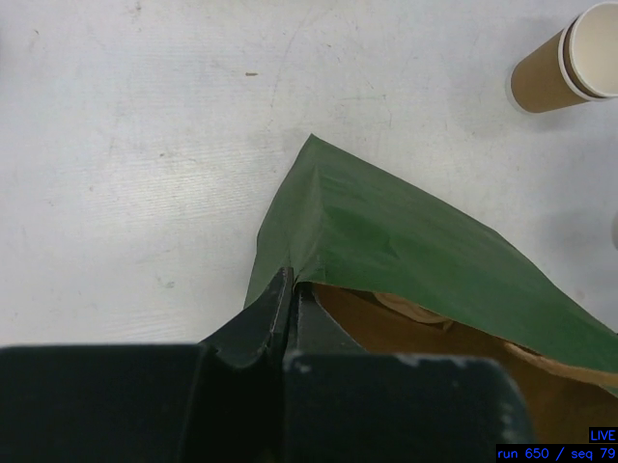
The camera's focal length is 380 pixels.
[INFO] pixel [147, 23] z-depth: 0.371m.
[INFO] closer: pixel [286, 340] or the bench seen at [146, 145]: Pixel [286, 340].
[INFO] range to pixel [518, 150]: 0.450m.
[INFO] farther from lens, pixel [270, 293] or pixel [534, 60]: Pixel [534, 60].
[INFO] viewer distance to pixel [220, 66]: 0.385m.
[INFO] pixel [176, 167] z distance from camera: 0.380m.
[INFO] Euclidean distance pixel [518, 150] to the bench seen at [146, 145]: 0.419m.
